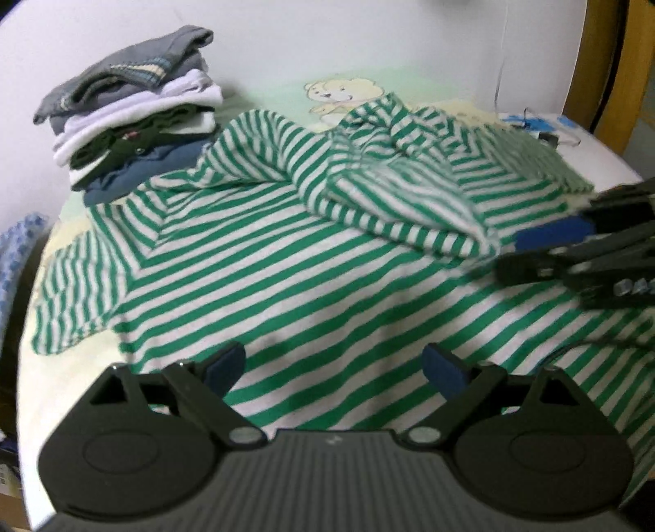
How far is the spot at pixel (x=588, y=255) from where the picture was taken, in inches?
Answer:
4.0 inches.
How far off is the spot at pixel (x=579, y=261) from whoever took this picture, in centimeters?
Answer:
10.5 centimeters.
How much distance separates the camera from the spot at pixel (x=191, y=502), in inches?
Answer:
1.4 inches.
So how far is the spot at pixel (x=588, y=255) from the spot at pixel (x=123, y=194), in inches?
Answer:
18.2 inches.
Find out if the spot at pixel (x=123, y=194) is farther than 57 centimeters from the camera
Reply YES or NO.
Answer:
NO.
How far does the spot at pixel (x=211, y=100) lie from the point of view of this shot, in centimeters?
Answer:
29.7 centimeters.
